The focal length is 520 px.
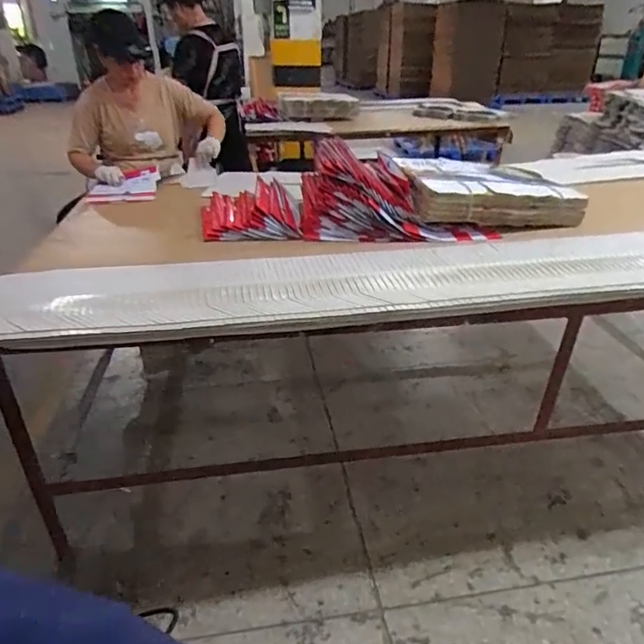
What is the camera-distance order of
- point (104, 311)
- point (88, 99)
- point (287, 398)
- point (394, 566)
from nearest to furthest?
1. point (104, 311)
2. point (394, 566)
3. point (287, 398)
4. point (88, 99)

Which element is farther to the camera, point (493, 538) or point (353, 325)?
point (493, 538)

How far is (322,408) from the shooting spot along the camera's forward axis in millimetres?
1986

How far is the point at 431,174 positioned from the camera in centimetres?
173.1

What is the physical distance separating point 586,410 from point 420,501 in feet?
2.86

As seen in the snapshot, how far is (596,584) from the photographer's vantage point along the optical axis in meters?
1.36

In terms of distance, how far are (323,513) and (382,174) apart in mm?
1096

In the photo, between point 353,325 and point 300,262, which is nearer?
point 353,325

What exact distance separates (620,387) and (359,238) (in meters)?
1.39

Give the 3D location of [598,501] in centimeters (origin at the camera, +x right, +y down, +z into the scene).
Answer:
(85.3, 55.6, 160.0)

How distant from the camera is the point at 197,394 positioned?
2127mm

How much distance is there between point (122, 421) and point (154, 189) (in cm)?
91.9

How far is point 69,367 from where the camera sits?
87.35 inches

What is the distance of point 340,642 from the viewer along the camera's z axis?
1215 mm

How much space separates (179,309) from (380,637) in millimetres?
898

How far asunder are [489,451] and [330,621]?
81.3cm

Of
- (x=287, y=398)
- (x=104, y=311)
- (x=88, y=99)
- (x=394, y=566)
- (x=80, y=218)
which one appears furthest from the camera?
(x=88, y=99)

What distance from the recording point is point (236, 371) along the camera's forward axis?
2.25 metres

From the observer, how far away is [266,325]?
1064mm

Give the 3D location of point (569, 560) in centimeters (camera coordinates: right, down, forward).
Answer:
(68.0, 65.5, 142.4)

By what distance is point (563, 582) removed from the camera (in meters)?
1.37

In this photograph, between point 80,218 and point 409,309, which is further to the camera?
point 80,218

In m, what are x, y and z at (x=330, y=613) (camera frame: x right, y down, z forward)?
(0.020, 0.717, 1.274)
